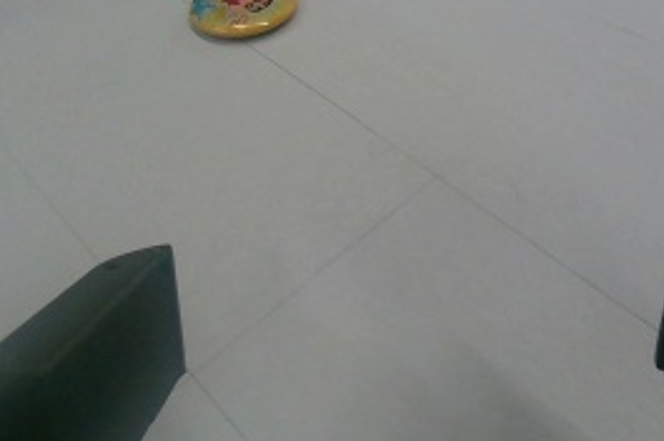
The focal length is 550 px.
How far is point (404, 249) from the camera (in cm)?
15.7
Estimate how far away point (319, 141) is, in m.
0.181
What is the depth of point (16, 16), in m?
0.227
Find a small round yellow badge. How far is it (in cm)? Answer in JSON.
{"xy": [246, 3], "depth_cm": 21.6}
